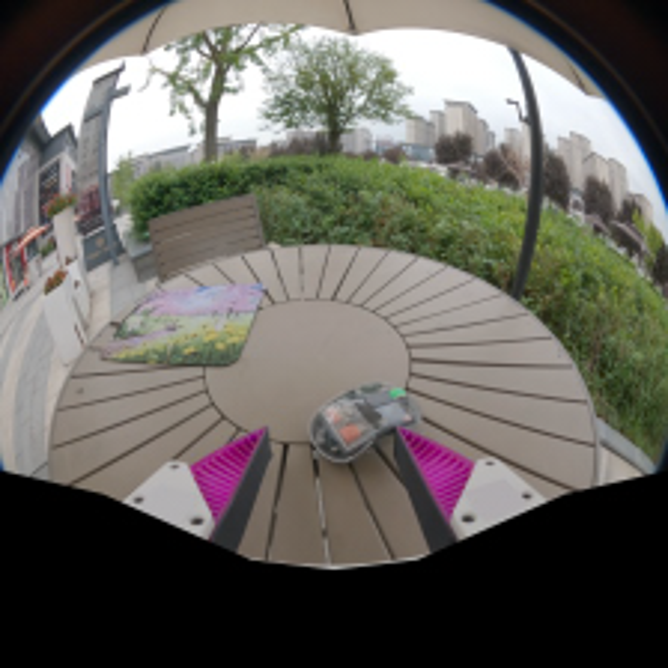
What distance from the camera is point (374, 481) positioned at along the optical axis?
0.188 m

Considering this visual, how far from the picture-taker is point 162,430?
0.213 meters

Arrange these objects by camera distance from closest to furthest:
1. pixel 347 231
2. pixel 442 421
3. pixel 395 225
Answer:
1. pixel 442 421
2. pixel 395 225
3. pixel 347 231

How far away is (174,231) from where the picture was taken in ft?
2.808

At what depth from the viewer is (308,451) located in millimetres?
210

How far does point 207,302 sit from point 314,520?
0.378 meters

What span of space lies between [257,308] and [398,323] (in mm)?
217

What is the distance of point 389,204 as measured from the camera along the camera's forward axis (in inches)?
74.94

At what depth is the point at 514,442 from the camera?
0.657ft

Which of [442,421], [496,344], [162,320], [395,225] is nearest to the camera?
[442,421]

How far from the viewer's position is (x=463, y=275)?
51.8 cm

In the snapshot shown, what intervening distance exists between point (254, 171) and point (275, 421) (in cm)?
388.5

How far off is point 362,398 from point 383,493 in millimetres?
87

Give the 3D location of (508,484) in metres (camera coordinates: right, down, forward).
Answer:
(0.070, 0.061, 0.072)

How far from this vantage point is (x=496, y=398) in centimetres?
25.0

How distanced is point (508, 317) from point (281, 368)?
383mm

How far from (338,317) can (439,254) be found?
157.0cm

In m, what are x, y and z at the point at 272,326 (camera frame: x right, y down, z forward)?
(-0.087, -0.009, 0.362)

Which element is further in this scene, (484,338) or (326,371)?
(484,338)

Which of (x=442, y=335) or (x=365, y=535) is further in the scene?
(x=442, y=335)

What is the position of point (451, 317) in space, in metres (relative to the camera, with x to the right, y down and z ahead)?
(0.185, -0.024, 0.383)

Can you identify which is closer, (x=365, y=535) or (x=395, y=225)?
(x=365, y=535)

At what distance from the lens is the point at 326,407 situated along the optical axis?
8.58 inches
